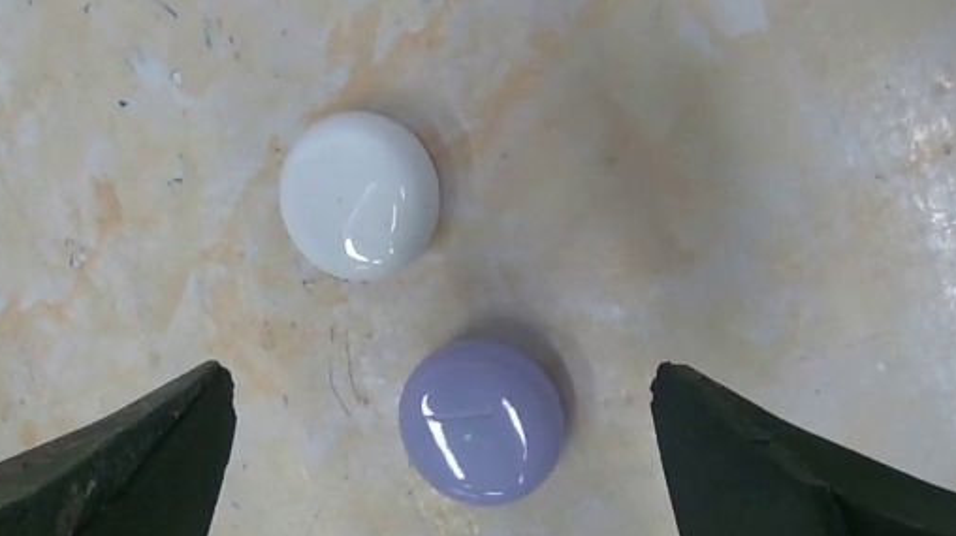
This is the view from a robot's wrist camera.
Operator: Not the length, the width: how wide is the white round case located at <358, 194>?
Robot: ~49 millimeters.
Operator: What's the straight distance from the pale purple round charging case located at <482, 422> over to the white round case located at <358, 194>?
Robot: ~73 millimeters.
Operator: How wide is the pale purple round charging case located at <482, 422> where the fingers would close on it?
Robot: ~48 millimeters.
